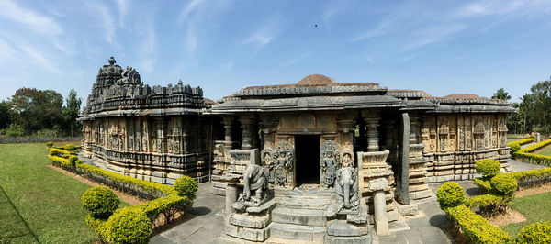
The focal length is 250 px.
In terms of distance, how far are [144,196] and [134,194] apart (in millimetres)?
920

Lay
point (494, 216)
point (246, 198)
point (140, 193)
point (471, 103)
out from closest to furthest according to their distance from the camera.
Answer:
point (246, 198), point (494, 216), point (140, 193), point (471, 103)

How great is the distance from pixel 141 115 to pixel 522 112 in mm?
55024

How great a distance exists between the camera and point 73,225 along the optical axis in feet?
25.2

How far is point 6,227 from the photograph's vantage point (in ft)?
23.7

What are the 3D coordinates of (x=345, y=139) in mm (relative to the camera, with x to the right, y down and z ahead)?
(2033, 518, 7270)

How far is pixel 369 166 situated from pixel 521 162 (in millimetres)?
17380

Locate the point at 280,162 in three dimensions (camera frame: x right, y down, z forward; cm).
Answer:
(15, 123, 755)

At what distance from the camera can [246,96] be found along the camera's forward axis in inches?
309

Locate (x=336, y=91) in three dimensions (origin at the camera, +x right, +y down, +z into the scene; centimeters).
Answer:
(175, -88, 718)

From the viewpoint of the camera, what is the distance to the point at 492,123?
540 inches

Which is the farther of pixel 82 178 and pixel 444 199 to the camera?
pixel 82 178

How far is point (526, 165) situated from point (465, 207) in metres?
14.7

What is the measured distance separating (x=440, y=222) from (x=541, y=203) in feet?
16.6

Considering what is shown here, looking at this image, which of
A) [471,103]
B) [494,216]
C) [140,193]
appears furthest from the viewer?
[471,103]

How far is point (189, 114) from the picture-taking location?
1223 cm

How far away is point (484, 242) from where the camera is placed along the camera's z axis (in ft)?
16.4

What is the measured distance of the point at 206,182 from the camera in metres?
13.3

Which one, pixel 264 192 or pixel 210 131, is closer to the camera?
pixel 264 192

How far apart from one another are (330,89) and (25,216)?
10.5 meters

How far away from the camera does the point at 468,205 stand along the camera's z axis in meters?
7.45

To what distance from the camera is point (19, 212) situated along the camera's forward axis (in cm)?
847

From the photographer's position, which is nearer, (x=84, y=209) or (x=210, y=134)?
(x=84, y=209)
